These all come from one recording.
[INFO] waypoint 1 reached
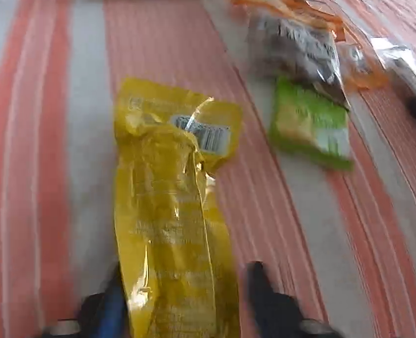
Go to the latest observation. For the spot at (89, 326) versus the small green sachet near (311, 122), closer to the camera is the spot at (89, 326).
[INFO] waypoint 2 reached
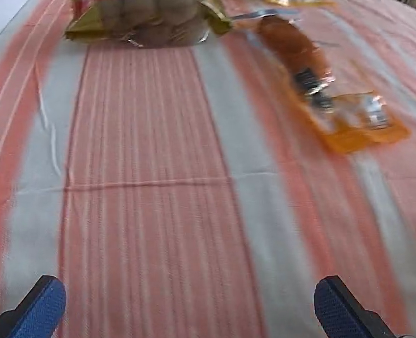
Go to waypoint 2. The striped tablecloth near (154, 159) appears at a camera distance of 16.1 cm.
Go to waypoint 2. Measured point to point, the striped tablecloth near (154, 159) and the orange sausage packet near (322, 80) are 14.7 cm apart.
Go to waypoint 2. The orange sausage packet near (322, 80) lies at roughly 22.0 cm from the camera.
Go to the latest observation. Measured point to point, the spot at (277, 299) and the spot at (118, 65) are 19.0 cm apart.
